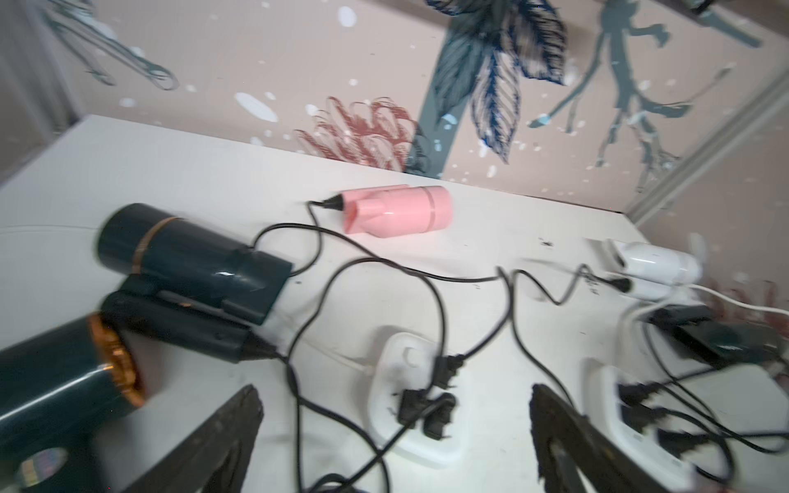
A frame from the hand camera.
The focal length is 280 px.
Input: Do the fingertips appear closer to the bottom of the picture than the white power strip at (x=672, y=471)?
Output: Nope.
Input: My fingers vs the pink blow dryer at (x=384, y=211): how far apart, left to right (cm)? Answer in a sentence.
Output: The TCP must translate sideways to align with the pink blow dryer at (x=384, y=211), by 1.0 cm to the left.
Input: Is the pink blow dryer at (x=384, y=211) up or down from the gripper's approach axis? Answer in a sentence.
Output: For pointing at the pink blow dryer at (x=384, y=211), the required vertical shift in the gripper's own frame is down.
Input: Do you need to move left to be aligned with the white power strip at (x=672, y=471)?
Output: nope
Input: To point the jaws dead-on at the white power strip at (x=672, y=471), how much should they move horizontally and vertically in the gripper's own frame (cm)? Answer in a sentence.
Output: The alignment correction needed for the white power strip at (x=672, y=471) in the gripper frame is 29.2 cm to the right and 24.3 cm down.
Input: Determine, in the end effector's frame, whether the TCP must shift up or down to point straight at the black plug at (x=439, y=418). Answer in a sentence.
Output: In the tool frame, pointing straight at the black plug at (x=439, y=418) requires the gripper to move down.
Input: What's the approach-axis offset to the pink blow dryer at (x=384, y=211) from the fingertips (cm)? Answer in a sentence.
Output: Moving straight along its axis, the tool tip reaches the level of the pink blow dryer at (x=384, y=211) after 28.6 cm.
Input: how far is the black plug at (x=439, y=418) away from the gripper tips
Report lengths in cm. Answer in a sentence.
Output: The gap from the gripper tips to the black plug at (x=439, y=418) is around 16.6 cm.
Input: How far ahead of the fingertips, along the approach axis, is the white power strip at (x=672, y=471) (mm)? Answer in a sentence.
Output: Along the gripper's pointing direction, the white power strip at (x=672, y=471) lies ahead of the fingertips by 93 mm.
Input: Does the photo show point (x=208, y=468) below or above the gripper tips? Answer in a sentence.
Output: In the photo, point (x=208, y=468) is below the gripper tips.
